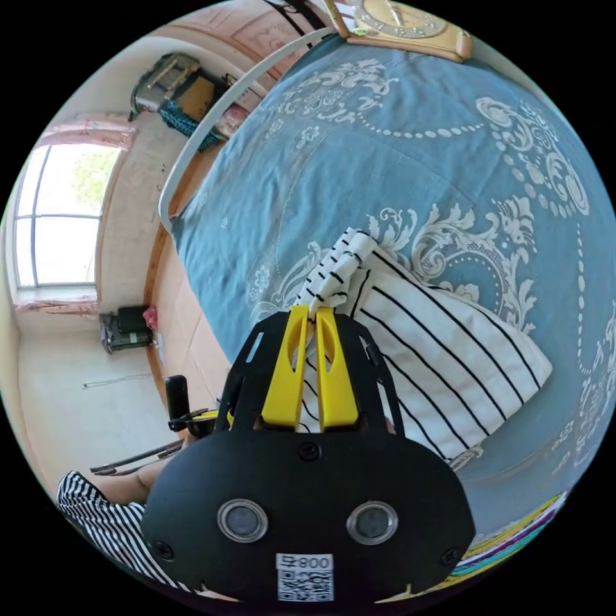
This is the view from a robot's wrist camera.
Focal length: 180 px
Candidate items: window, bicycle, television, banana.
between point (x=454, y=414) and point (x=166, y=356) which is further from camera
point (x=166, y=356)
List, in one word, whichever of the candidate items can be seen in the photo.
Window
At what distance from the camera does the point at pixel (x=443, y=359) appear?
188 mm
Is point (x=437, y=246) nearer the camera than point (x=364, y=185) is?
yes
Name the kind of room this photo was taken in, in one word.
Bedroom
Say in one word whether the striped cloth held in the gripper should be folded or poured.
Folded
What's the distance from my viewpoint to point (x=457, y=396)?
180 mm
